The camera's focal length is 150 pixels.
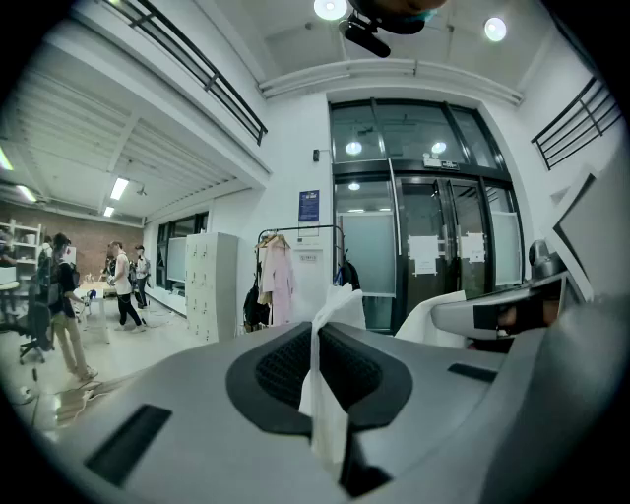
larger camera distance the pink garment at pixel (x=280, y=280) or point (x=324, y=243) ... Point (x=324, y=243).
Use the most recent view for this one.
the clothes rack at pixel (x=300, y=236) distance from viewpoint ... 2.1 m.
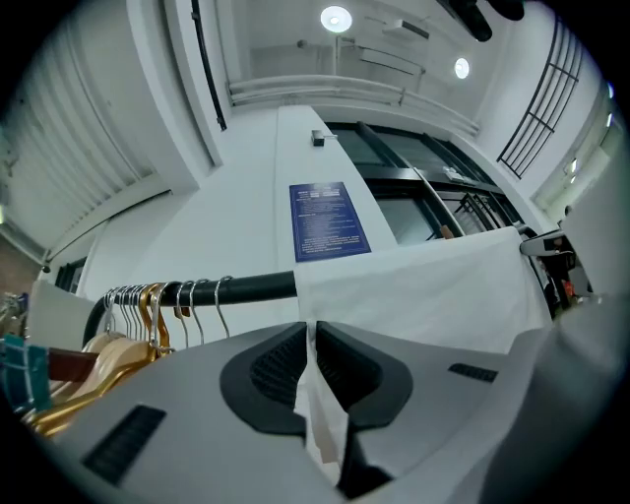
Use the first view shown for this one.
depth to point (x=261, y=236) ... 1.8 m.
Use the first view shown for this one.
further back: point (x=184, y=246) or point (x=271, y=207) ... Point (x=184, y=246).
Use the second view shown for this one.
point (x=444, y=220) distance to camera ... 1.1 m.
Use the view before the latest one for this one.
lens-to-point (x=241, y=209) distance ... 2.4 m.
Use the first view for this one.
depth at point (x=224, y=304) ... 2.0 m.
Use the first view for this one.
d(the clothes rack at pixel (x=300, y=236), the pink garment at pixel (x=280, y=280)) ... 0.7 m.
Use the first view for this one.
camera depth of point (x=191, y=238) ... 2.1 m.
